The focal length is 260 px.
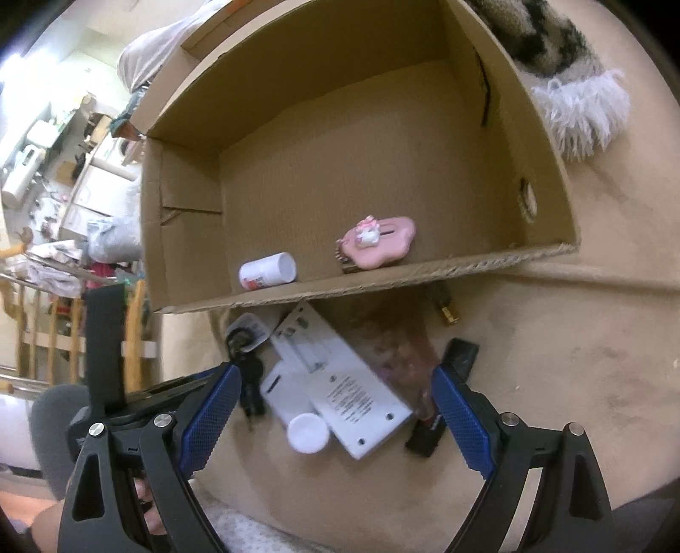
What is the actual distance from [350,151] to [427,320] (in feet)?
0.478

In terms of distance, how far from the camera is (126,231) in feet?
4.544

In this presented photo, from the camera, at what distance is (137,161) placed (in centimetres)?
67.7

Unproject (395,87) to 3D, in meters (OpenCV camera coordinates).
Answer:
(0.048, -0.174, 0.165)

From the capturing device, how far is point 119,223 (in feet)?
4.364

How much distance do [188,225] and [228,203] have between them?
2.19 inches

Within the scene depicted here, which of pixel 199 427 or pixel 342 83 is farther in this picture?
pixel 342 83

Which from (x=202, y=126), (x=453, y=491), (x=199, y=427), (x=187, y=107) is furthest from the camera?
(x=202, y=126)

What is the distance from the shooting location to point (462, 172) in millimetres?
158

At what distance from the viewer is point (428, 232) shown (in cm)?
17.5

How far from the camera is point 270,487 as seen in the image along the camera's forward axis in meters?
0.192

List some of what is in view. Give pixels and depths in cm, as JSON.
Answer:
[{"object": "white bottle", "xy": [267, 272], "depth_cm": 21.4}, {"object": "pink charm", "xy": [376, 240], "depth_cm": 17.0}, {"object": "white round cap", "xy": [307, 433], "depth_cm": 14.4}, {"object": "black stick", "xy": [463, 357], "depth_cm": 14.6}]

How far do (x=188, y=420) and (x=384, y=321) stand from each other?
13.9 centimetres

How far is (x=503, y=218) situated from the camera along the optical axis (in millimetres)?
149

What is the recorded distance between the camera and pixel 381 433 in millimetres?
132

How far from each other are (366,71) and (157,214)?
227 millimetres

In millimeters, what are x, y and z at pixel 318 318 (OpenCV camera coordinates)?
(-14, 17, 189)

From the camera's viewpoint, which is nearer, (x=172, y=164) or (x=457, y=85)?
(x=457, y=85)
